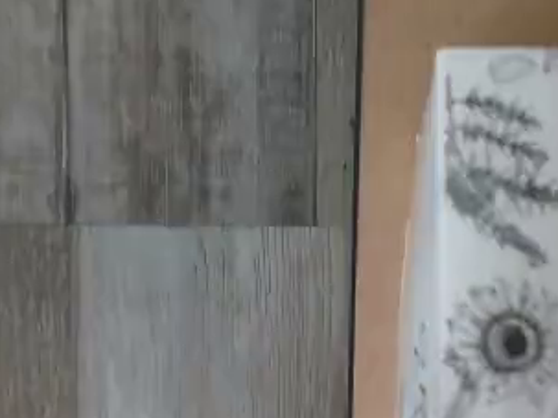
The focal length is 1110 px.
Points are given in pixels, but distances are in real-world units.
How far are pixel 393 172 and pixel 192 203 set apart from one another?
103mm

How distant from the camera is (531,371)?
0.13 metres

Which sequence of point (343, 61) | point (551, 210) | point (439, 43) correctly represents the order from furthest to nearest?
point (343, 61) > point (439, 43) > point (551, 210)

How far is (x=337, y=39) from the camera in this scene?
0.39 metres

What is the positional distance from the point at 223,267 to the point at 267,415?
5.4 centimetres

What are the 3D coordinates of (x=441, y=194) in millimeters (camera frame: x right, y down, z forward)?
(19, -2, 133)

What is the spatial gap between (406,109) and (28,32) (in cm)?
15.3

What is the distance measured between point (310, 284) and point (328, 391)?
1.50 inches

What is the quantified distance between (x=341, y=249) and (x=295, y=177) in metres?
0.03

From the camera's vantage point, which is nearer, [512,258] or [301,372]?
[512,258]

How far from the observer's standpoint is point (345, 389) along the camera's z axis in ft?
1.28

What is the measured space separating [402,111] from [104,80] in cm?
12.8

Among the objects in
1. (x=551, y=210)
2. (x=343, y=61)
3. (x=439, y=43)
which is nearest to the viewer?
(x=551, y=210)

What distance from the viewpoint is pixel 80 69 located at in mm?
398

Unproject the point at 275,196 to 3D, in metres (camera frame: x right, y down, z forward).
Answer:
(-0.001, -0.005, 0.391)

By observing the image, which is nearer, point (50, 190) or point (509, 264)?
point (509, 264)

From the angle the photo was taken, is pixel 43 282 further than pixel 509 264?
Yes

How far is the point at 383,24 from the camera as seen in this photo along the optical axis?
1.030 feet

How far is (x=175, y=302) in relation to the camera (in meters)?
0.39

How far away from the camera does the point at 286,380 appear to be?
1.282ft

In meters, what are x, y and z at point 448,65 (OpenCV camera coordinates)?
(0.020, -0.017, 0.132)

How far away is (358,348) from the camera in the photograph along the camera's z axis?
1.035ft

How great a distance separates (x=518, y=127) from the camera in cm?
12.9
